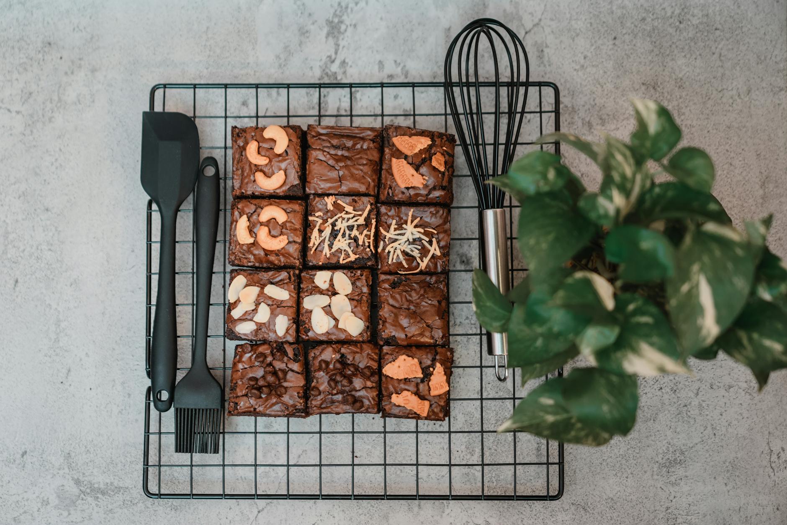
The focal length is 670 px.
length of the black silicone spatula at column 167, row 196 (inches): 8.4
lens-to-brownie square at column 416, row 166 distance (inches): 18.4
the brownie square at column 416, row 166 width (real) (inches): 2.3
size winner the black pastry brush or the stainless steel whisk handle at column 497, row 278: black pastry brush
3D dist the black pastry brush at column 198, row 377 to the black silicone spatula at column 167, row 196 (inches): 5.2
